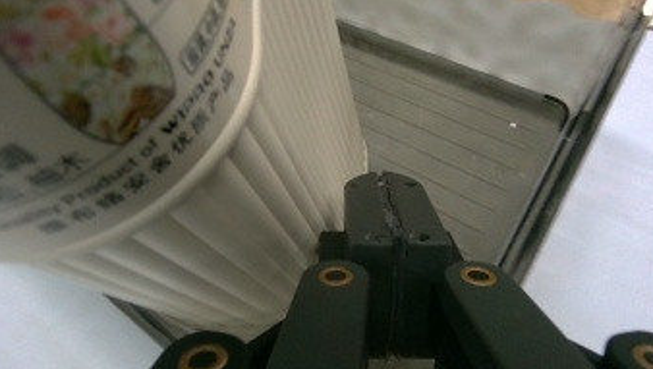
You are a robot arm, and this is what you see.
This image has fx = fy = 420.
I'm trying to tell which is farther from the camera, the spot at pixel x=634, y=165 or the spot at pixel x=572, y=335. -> The spot at pixel x=634, y=165.
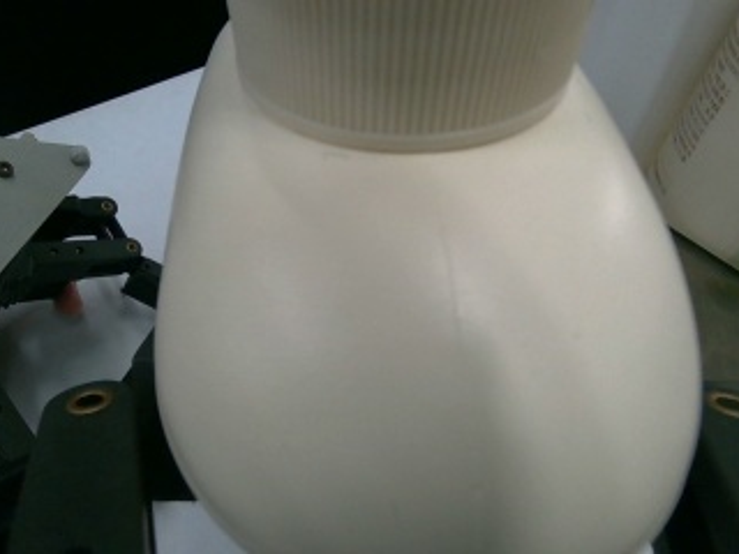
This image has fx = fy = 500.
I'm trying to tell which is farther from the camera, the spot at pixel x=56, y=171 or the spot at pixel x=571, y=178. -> The spot at pixel x=56, y=171.
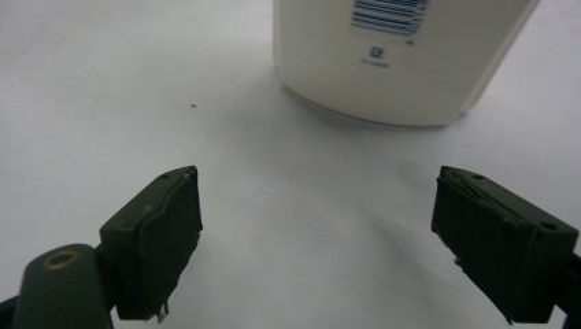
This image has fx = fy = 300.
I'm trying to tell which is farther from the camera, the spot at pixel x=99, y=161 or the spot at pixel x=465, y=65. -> The spot at pixel x=99, y=161.
